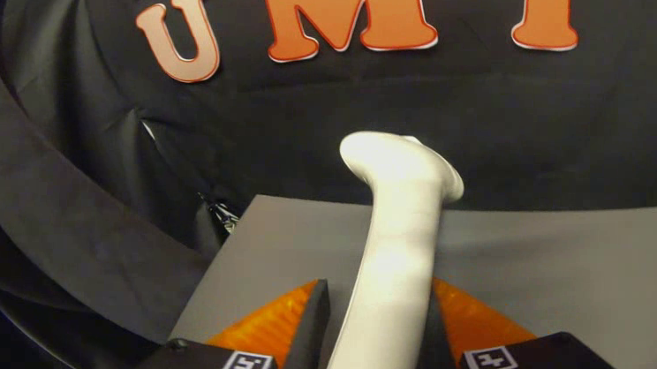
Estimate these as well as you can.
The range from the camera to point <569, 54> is 41 cm.
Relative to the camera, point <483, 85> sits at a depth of 55 cm.
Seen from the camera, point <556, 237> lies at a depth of 15 cm.
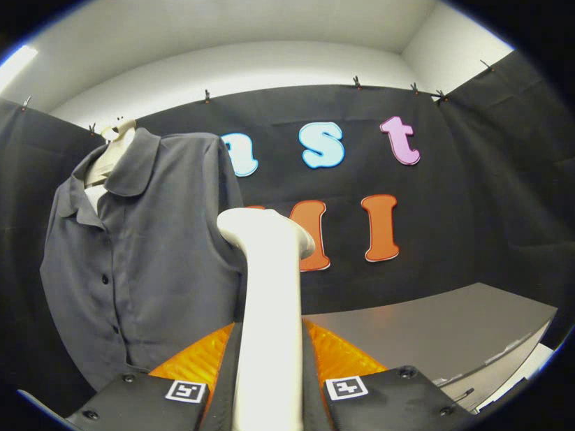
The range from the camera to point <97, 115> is 135 cm.
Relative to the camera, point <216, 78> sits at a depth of 136 cm.
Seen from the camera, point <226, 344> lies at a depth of 10 cm.
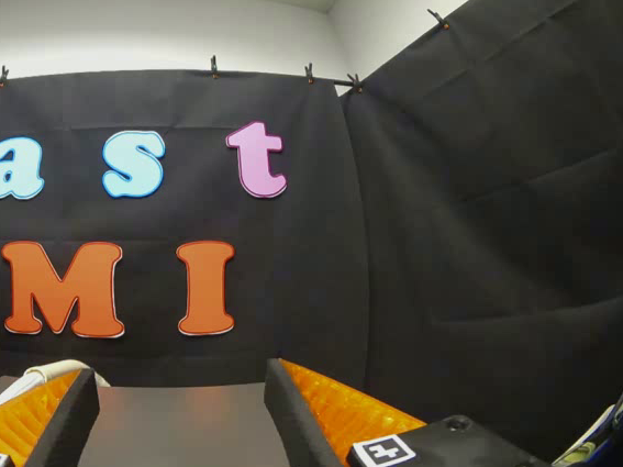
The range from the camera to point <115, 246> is 93 cm.
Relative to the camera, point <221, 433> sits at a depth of 38 cm.
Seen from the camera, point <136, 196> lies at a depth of 98 cm.
